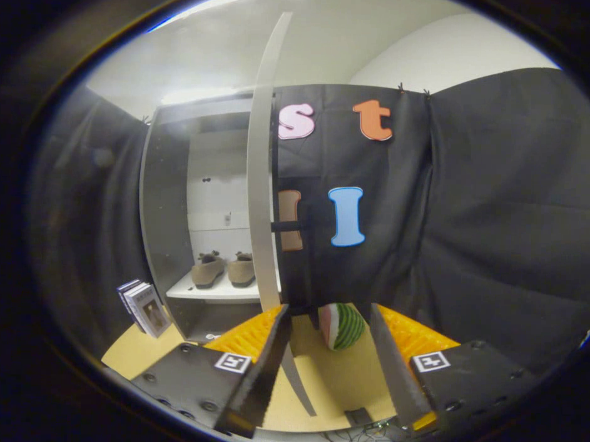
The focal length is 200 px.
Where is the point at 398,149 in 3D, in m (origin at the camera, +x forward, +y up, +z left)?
(0.815, 0.395, -0.464)

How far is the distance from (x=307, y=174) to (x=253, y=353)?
3.021ft

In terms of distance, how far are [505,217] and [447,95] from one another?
683 millimetres

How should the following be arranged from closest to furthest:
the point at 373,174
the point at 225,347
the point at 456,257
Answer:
the point at 225,347, the point at 456,257, the point at 373,174

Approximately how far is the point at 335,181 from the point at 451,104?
712mm

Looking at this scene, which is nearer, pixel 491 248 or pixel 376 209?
pixel 491 248

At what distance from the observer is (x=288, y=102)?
3.036ft

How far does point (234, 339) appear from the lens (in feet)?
0.32

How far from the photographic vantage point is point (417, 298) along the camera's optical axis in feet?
2.75

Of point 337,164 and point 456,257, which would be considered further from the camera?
point 337,164

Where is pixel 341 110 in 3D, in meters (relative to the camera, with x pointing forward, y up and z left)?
(0.871, 0.641, -0.204)

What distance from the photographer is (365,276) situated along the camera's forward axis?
0.93m

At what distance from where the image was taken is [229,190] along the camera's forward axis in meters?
0.75

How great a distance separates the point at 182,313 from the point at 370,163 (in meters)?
1.04

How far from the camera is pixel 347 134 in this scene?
87.9 centimetres

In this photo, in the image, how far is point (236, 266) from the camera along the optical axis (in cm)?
59.7

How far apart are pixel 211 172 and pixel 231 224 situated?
0.25 meters

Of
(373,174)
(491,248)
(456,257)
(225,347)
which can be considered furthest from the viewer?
(373,174)

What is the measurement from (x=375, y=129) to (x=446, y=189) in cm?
46.0

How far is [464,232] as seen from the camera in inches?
23.22

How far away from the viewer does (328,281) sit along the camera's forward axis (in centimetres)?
99.0

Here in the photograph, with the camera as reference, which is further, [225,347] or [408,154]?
[408,154]

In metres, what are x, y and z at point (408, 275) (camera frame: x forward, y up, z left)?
(0.888, -0.319, -0.563)
